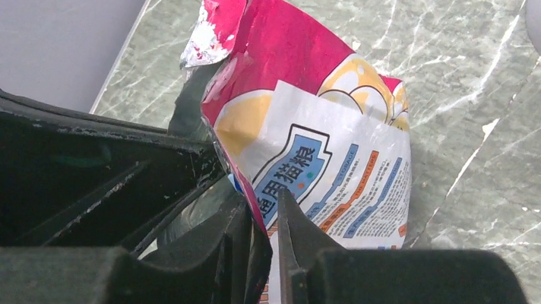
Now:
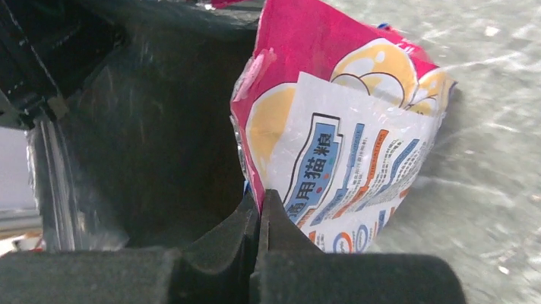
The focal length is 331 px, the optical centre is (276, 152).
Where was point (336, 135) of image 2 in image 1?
moved
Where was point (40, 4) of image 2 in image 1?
moved
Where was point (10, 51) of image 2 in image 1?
out of view
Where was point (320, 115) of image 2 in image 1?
moved
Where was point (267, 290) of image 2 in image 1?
on the gripper
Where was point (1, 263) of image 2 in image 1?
on the gripper
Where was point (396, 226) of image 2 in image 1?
hidden
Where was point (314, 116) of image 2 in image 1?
moved
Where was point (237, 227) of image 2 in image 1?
on the gripper
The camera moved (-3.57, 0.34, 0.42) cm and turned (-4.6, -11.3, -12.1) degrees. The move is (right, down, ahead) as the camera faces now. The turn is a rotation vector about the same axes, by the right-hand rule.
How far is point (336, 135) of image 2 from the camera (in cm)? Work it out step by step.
In image 1: it moved, so can't triangulate
Estimated depth ≈ 17.1 cm
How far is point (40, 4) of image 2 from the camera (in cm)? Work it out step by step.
In image 1: it moved, so can't triangulate
Estimated depth ≈ 15.4 cm
